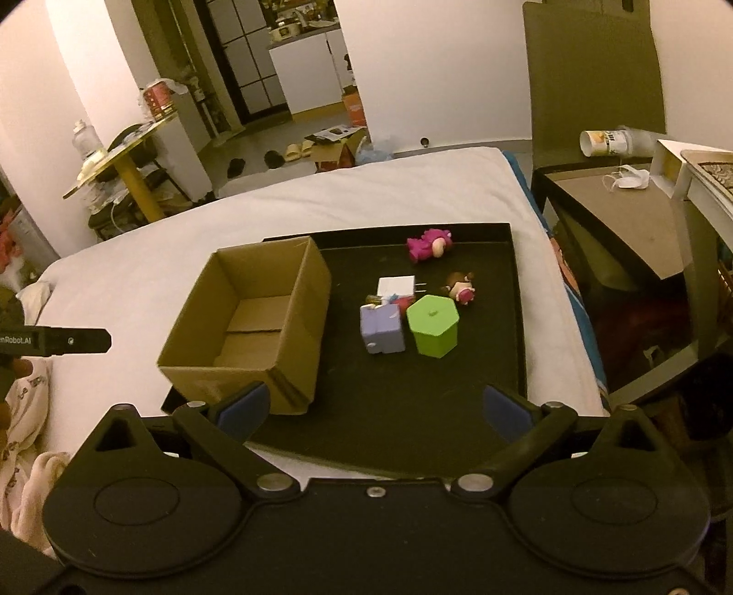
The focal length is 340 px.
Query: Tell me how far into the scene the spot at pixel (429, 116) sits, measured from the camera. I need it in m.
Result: 1.45 metres
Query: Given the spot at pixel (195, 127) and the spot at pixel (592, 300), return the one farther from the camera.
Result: the spot at pixel (195, 127)
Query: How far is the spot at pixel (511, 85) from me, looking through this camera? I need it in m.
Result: 1.27 metres
